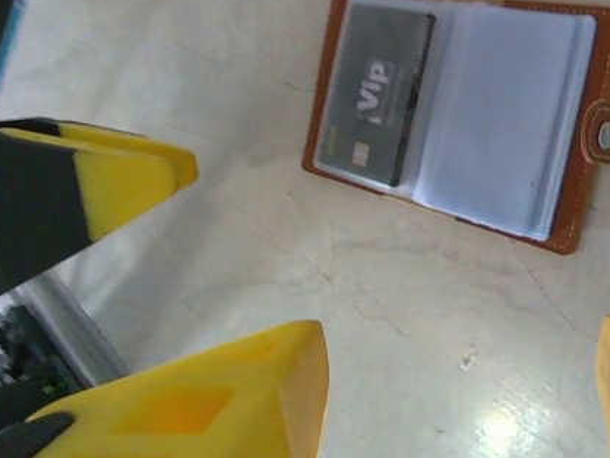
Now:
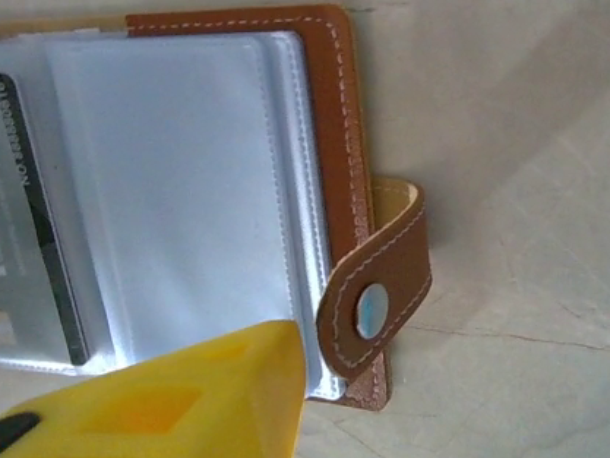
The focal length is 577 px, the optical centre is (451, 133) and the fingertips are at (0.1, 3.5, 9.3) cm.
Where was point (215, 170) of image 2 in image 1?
[524, 82]
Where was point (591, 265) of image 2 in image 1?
out of view
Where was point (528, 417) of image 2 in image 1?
out of view
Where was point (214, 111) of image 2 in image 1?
[536, 51]
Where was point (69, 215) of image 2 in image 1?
[429, 96]
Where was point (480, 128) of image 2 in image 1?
out of view
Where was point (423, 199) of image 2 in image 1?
out of view
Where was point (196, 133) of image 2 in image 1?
[521, 61]
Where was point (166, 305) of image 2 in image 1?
[462, 157]
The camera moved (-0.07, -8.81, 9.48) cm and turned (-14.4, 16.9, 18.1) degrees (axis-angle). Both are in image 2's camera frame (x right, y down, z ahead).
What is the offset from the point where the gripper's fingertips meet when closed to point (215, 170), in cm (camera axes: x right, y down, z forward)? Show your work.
Same point in image 1: (524, 82)
Lens distortion: small
Without the rotation = (524, 82) rotated by (14.4, -16.9, -18.1) degrees = (308, -65)
Parallax in y = -65 - 170 = -235 px
Pixels from centre = -65 - 133 = -198 px
Depth = (focal length * move down - pixels from centre * move ahead) / parallax = (577 * (-8.81) - (-198) * 9.48) / (-235) = (-5083.37 - (-1877.04)) / (-235) = -3206.33 / (-235) = 13.6 cm
Right of the camera = (x - centre x) * depth / focal length = (215 - 451) * 13.6 / 577 = -5.6 cm
Down from the camera = (y - centre y) * depth / focal length = (170 - 133) * 13.6 / 577 = 0.9 cm
From the fingertips = (right, down, depth) - fingertips = (-5.6, 0.9, 13.6) - (0.1, 3.5, 9.3) = (-5.7, -2.6, 4.3) cm
Between the fingers? no
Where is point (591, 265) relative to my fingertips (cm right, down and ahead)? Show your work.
Same point in image 1: out of view, so can't triangulate
Depth ≈ 13.4 cm
Right of the camera = (x - centre x) * depth / focal length = (591 - 451) * 13.4 / 577 = 3.3 cm
Down from the camera = (y - centre y) * depth / focal length = (265 - 133) * 13.4 / 577 = 3.1 cm
From the fingertips = (right, down, depth) - fingertips = (3.3, 3.1, 13.4) - (0.1, 3.5, 9.3) = (3.2, -0.4, 4.1) cm
Between the fingers? no
